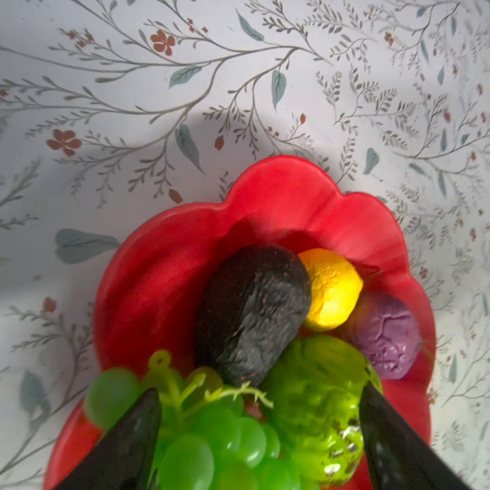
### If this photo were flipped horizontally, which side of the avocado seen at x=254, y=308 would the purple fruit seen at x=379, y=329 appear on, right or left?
Left

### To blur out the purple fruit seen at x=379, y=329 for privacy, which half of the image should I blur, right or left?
Right

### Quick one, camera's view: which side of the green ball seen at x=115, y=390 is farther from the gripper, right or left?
Left

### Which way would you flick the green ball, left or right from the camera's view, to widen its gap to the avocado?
Left

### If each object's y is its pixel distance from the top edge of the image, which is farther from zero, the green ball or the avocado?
The green ball

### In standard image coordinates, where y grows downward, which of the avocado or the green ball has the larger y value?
The green ball

